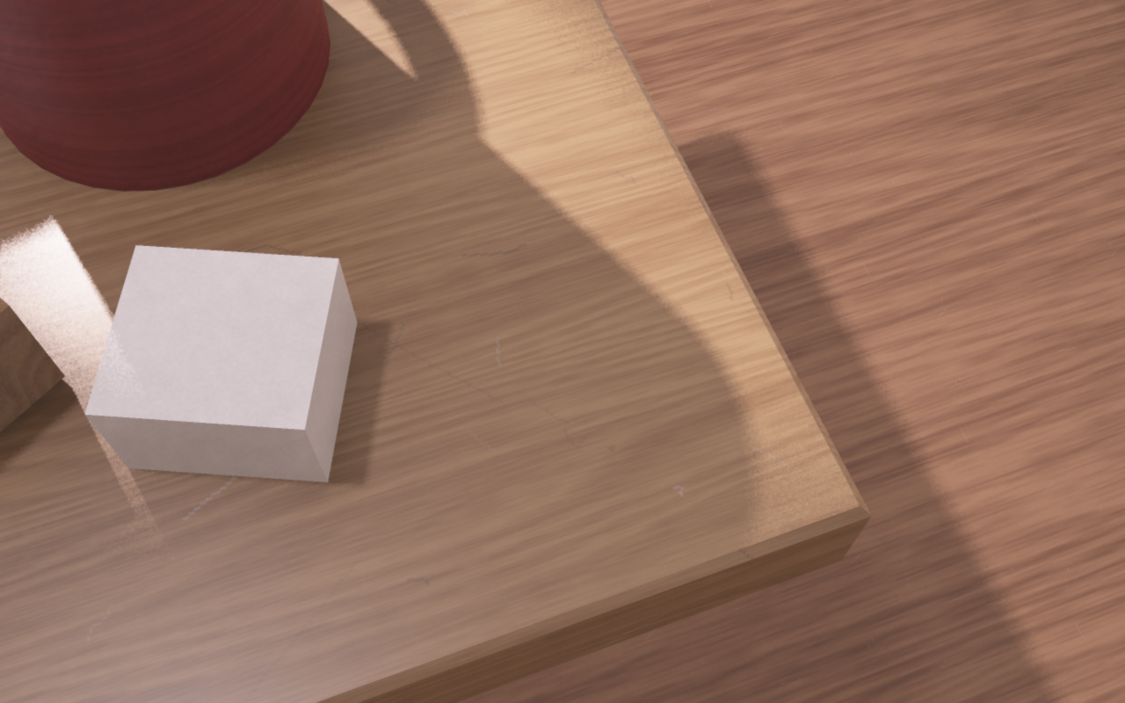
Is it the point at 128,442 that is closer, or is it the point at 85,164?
the point at 128,442

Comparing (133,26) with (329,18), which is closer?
(133,26)

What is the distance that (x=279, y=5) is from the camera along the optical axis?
0.763ft

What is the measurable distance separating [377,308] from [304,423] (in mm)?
44

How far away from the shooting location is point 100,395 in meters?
0.199

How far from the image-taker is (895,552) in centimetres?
88.1

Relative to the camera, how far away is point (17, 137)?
245 millimetres

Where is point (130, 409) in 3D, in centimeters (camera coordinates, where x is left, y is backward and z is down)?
(7.4, -19.8, 1.0)

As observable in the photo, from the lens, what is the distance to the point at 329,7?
0.276 meters

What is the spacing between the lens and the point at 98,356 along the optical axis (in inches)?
9.02

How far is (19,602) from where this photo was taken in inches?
8.06

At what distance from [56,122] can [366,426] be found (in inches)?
3.45

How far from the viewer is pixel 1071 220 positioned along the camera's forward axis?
1.033m

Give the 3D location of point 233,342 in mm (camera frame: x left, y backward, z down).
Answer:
(58, -204, -2)

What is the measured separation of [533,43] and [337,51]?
4.6cm

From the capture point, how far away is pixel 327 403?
8.33 inches

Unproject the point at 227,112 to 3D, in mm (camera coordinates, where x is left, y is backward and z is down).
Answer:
(69, -238, -49)

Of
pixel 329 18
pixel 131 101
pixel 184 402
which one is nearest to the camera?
pixel 184 402

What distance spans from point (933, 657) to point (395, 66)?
715mm

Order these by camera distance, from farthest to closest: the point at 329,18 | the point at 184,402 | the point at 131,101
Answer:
the point at 329,18
the point at 131,101
the point at 184,402

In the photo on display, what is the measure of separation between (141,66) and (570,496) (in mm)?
115

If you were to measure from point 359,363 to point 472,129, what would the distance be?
0.206 feet
